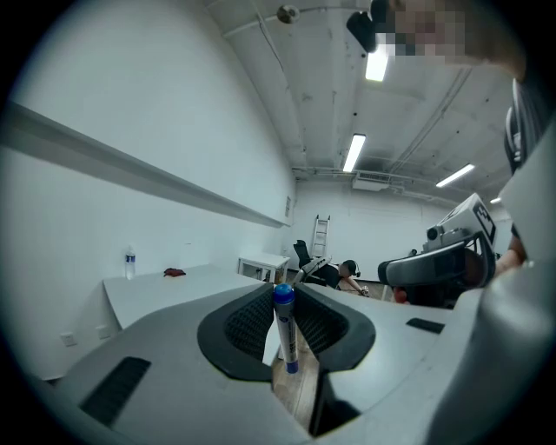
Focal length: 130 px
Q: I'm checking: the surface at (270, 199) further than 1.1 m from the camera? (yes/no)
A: Yes.
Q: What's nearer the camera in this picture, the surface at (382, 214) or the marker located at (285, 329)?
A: The marker located at (285, 329).
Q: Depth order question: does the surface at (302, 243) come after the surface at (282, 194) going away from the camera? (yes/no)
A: Yes.
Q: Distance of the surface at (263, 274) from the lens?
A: About 2.20 m.
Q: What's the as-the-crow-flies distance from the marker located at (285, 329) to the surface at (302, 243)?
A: About 3.09 m.
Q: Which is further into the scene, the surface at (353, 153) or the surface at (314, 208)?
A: The surface at (314, 208).
